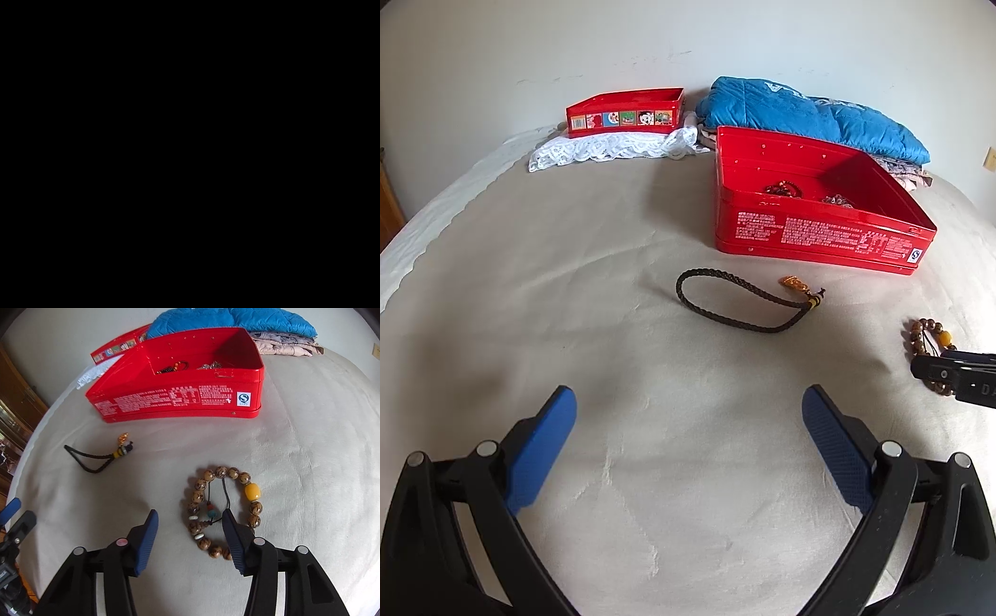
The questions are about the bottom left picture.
What's the distance to the open red tin box at (x=180, y=400) from the camera position? Round it. -> 17 centimetres
how far away is the spot at (x=84, y=419) from the camera in this shot
Round it. -> 27 centimetres
Range to the spot at (x=190, y=552)? Round it. -> 12 centimetres
Camera-to-spot at (x=99, y=541) range? Round it. -> 13 centimetres
What distance is the spot at (x=126, y=375) from the camera at? Round it. -> 27 centimetres
So how far is the spot at (x=84, y=419) from the open red tin box at (x=180, y=400)? Round it. -> 24 centimetres
Quick sanity check: the spot at (x=168, y=467) more than 7.6 centimetres out from the camera? Reply YES or NO. -> YES
Say the depth of the spot at (x=254, y=445). Round it. -> 15 centimetres
